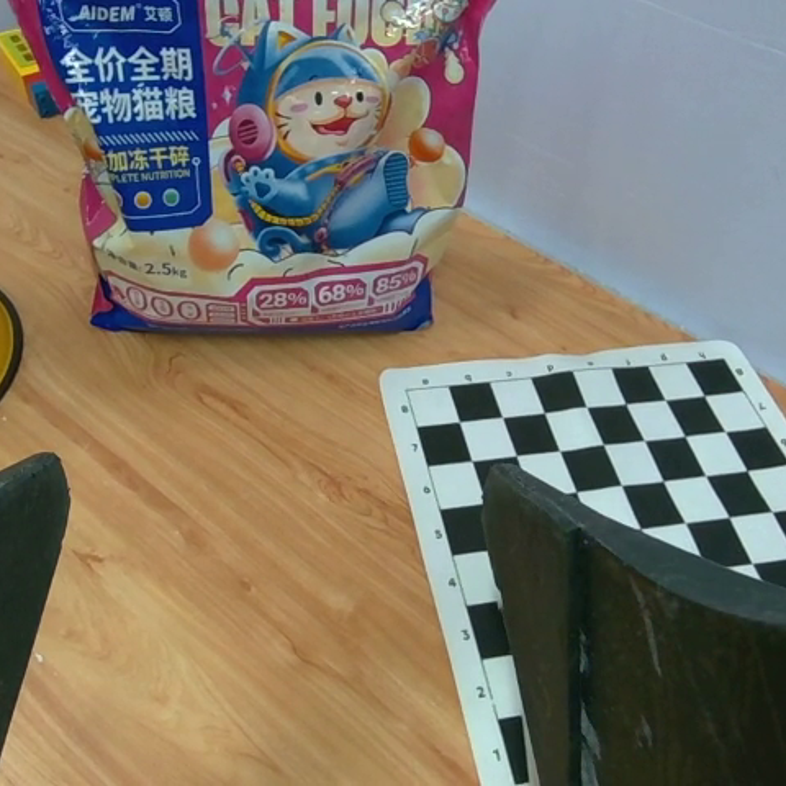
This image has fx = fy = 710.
Prompt: Give the straight-line distance between the bag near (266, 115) and the tool tip. Use cm.
Response: 37.2 cm

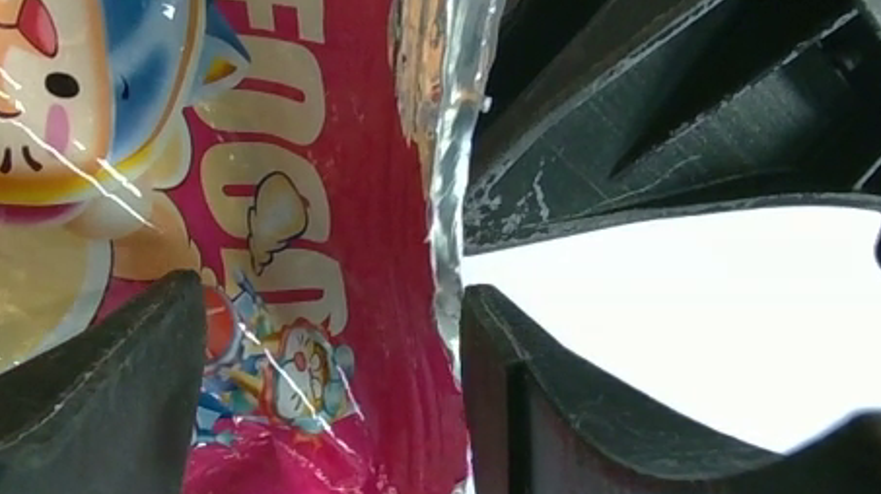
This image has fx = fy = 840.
Prompt: Give the straight-line distance between the cat food bag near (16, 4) and the tool tip. Use cm.
Response: 7.2 cm

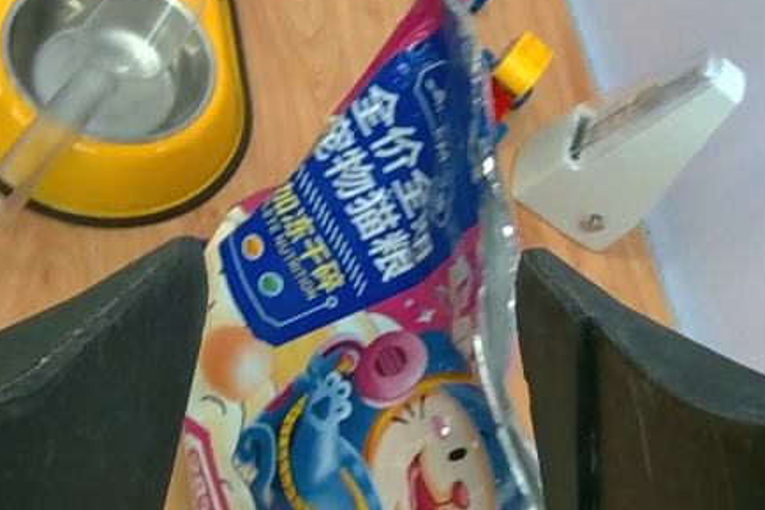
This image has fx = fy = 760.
Prompt: Give the straight-line distance between the cat food bag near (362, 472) and the tool tip. Use cm.
Response: 19.9 cm

